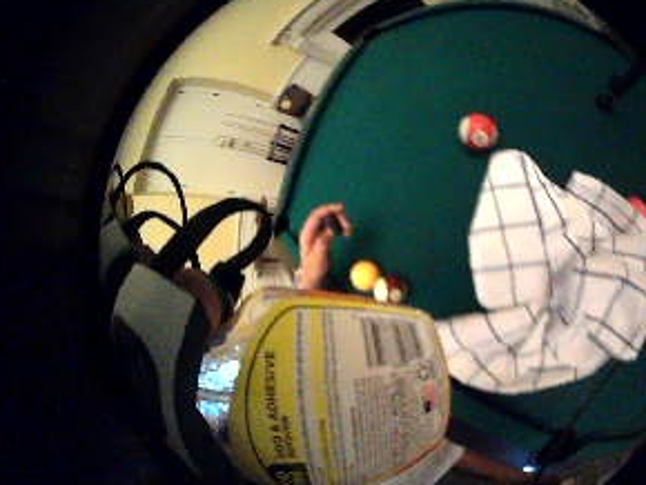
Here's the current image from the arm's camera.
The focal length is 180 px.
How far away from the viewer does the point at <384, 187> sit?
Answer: About 348 mm.
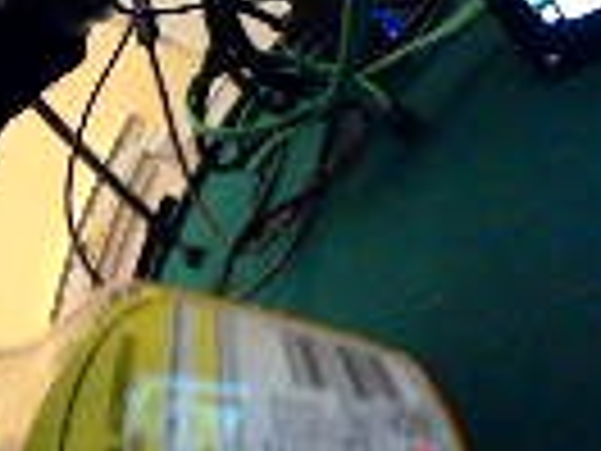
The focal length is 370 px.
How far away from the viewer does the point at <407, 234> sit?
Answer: About 153 mm.
